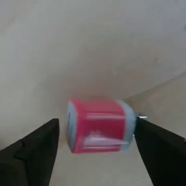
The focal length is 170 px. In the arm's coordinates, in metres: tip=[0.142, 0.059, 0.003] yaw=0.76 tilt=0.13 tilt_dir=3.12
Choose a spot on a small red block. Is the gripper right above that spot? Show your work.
Small red block: pixel (100, 125)
Going straight down, the gripper lands at: (96, 124)
Error right in the image: about 0.002 m
Error up in the image: about 0.006 m
Image right, in the arm's axes = (cos(yaw), sin(yaw)) = (cos(0.76), sin(0.76)) = (0.725, 0.689)
Image up, in the arm's axes = (-sin(yaw), cos(yaw)) = (-0.689, 0.725)
Move = error right * image right + error up * image up = 0.002 * (0.725, 0.689) + 0.006 * (-0.689, 0.725) = (-0.003, 0.006) m
New position = tip + move = (0.142, 0.059) + (-0.003, 0.006) = (0.139, 0.065) m
Distance to move = sqrt((-0.003)^2 + 0.006^2) = 0.007 m
Lined up (within 0.02 m)? 0.007 < 0.02, so yes
